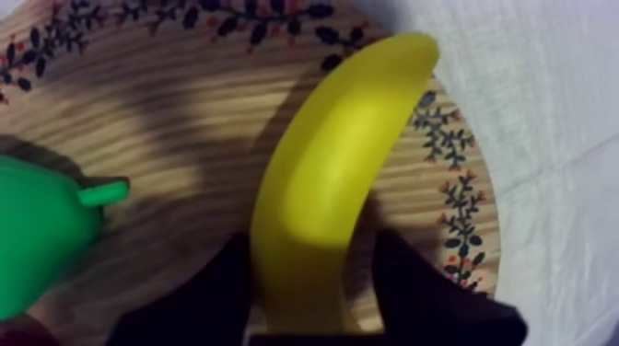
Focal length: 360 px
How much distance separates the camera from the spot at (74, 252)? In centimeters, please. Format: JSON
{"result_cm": 11.8}
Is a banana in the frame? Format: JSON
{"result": true}
